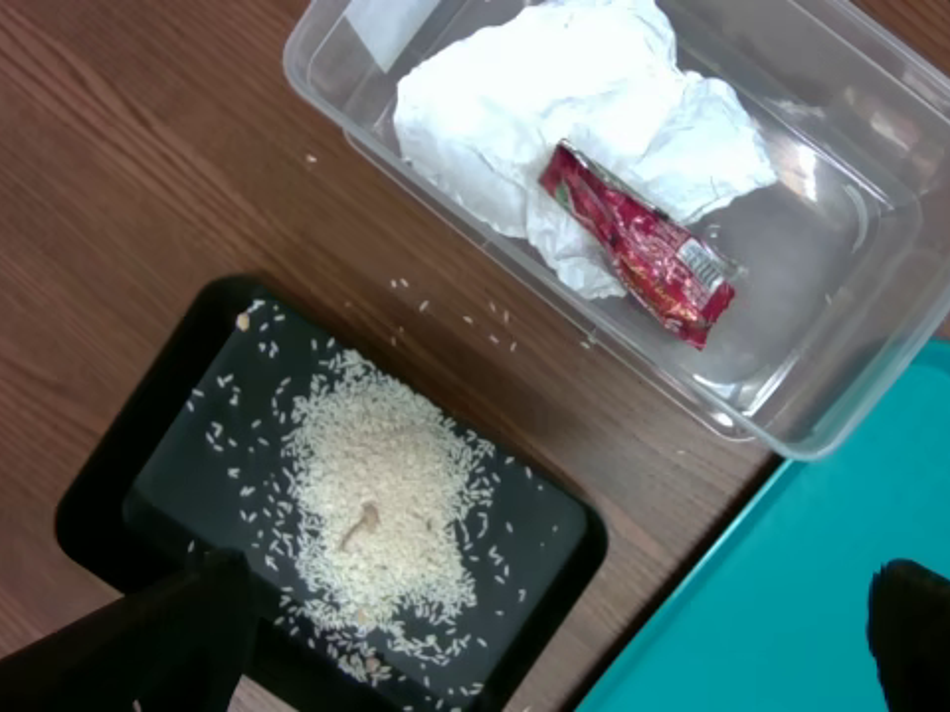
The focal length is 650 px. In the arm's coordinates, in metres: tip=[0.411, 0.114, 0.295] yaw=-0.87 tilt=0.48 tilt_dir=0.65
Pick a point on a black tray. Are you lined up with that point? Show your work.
Black tray: pixel (153, 503)
Where the gripper would land: (552, 424)
Error right in the picture ≈ -0.245 m
Error up in the picture ≈ -0.051 m
Picture right, in the arm's axes = (cos(yaw), sin(yaw)) = (cos(-0.87), sin(-0.87)) = (0.645, -0.764)
Picture up, in the arm's axes = (-sin(yaw), cos(yaw)) = (0.764, 0.645)
Move = error right * picture right + error up * picture up = -0.245 * (0.645, -0.764) + (-0.051) * (0.764, 0.645) = (-0.197, 0.154) m
Goal = tip + move = (0.411, 0.114) + (-0.197, 0.154) = (0.214, 0.268) m
Distance to move = sqrt((-0.197)^2 + 0.154^2) = 0.250 m
Lined up (within 0.02 m)? 0.250 >= 0.02, so no
